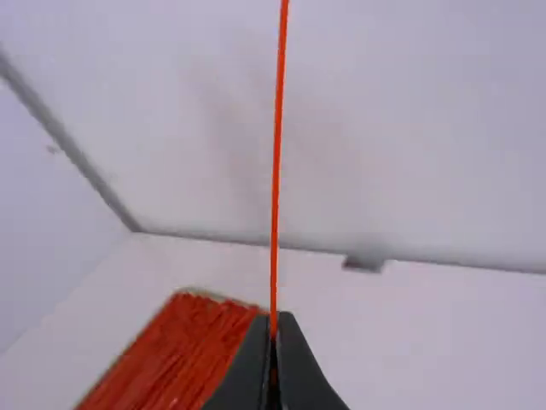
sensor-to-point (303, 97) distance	431 mm.
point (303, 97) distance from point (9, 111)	747 mm.
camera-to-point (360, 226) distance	519 mm.
